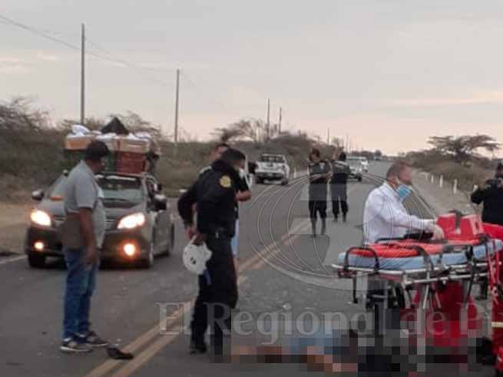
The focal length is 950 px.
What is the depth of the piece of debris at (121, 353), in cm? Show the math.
Endpoints: (105, 348), (133, 357)
True span ≈ 28.7 cm
Apparent span = √((133 - 105)² + (357 - 348)²) = 29 px
Depth = focal length × true span / apparent span = 950 × 28.7 / 29 = 940.2 cm
